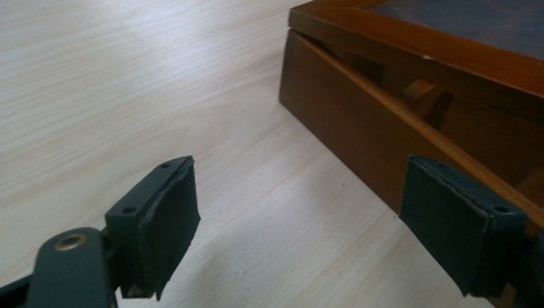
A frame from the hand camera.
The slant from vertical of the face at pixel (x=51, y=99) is 90 deg.
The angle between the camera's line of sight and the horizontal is 57 deg.
